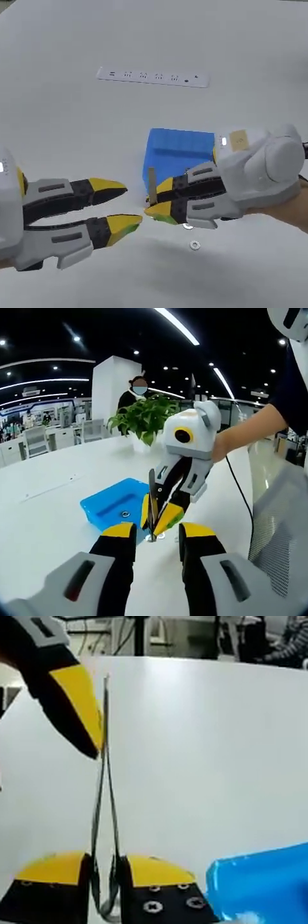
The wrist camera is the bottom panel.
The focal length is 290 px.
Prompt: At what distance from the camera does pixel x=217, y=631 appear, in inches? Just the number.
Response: 72.5

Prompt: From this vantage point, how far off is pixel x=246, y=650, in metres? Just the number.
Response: 2.155

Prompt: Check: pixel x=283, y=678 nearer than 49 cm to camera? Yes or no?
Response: No.

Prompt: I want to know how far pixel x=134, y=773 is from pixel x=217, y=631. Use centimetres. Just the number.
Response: 187.9

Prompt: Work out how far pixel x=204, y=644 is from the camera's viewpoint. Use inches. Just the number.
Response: 99.2

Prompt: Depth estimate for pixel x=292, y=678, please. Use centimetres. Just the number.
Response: 68.1

